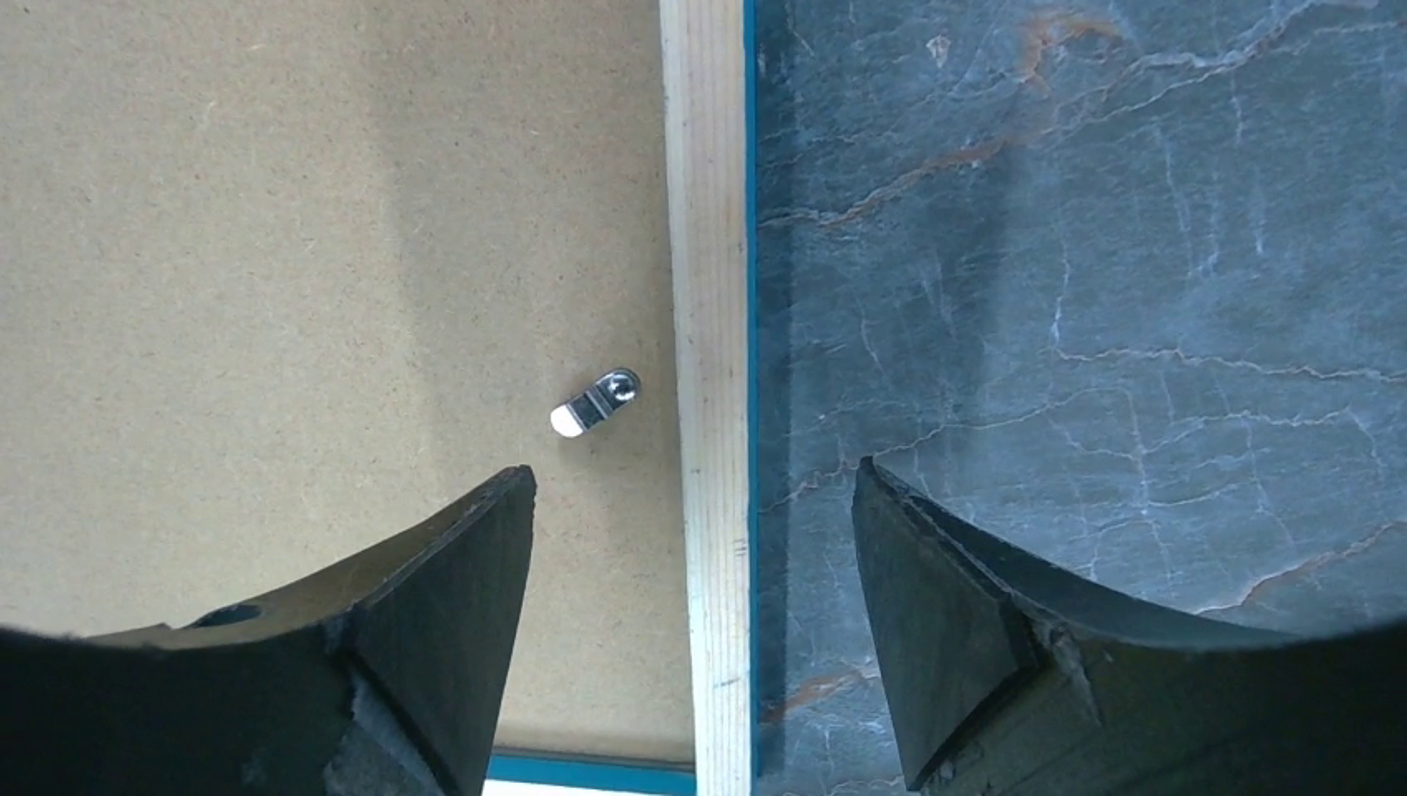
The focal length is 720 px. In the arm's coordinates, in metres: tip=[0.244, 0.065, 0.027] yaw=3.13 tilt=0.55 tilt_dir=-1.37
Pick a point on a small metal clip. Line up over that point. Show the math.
Small metal clip: at (613, 390)
Going straight down, the gripper lands at: (694, 472)
Error right in the picture ~ -0.019 m
Error up in the picture ~ 0.014 m
Picture right, in the arm's axes = (cos(yaw), sin(yaw)) = (cos(3.13), sin(3.13)) = (-1.000, 0.012)
Picture up, in the arm's axes = (-sin(yaw), cos(yaw)) = (-0.012, -1.000)
Move = error right * picture right + error up * picture up = -0.019 * (-1.000, 0.012) + 0.014 * (-0.012, -1.000) = (0.019, -0.014) m
New position = tip + move = (0.244, 0.065) + (0.019, -0.014) = (0.263, 0.051) m
Distance to move = sqrt(0.019**2 + (-0.014)**2) = 0.024 m
Lined up before moving (within 0.02 m)? 0.024 >= 0.02, so no
